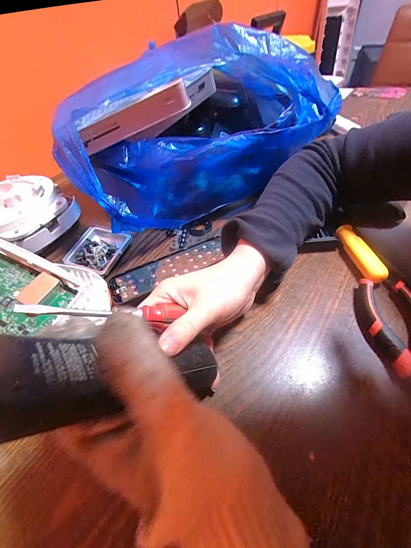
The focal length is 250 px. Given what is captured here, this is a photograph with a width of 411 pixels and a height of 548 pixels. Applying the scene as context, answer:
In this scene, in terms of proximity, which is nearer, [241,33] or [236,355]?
[236,355]

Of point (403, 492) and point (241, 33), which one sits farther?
point (241, 33)

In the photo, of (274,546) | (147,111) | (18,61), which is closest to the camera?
(274,546)

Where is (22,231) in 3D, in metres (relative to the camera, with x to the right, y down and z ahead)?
(-0.227, -0.053, 0.311)

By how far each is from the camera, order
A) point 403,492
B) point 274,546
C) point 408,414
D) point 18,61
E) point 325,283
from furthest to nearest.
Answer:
point 18,61
point 325,283
point 408,414
point 403,492
point 274,546

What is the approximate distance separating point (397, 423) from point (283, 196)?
217 mm

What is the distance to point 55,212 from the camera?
33.6cm

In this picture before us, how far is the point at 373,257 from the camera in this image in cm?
26.6

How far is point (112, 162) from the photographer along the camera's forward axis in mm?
337

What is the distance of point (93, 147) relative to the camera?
32.6 centimetres

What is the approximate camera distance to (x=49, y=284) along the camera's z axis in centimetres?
26.0

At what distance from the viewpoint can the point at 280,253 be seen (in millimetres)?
231

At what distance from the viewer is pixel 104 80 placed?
34.2 centimetres

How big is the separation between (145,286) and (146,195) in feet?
0.475

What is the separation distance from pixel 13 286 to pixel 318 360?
1.041 ft

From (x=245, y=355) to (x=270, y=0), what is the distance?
1.179 metres

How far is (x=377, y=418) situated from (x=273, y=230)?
0.170 m

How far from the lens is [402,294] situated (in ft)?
0.826

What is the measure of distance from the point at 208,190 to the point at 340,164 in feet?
0.525

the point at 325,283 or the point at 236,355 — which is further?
the point at 325,283

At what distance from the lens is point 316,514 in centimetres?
15.7

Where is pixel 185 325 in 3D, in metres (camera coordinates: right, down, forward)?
(-0.014, 0.036, 0.175)

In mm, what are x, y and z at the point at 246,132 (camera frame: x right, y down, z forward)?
(48, -167, 297)
